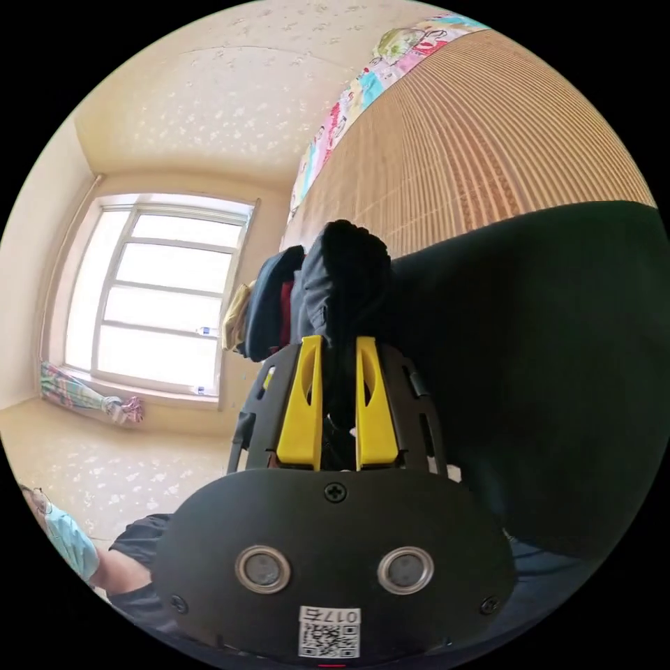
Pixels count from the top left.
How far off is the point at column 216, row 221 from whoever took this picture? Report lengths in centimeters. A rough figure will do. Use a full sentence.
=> The distance between the lens and the point at column 216, row 221 is 171 cm.
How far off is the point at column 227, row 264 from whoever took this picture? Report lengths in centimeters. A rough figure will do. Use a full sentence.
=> The distance between the lens and the point at column 227, row 264 is 180 cm.
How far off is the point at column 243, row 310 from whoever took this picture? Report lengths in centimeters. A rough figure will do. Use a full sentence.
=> The distance between the lens and the point at column 243, row 310 is 82 cm.
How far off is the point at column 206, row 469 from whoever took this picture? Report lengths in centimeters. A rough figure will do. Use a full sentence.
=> The distance between the lens and the point at column 206, row 469 is 110 cm.
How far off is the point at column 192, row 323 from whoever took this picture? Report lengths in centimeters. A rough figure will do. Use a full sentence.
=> The distance between the lens and the point at column 192, row 323 is 165 cm.
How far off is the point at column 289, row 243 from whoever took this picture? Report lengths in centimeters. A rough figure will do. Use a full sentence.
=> The distance between the lens and the point at column 289, row 243 is 104 cm.
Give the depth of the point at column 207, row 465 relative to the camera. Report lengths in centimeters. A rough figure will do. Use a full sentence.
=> From the viewpoint of this photo, the point at column 207, row 465 is 114 cm away.
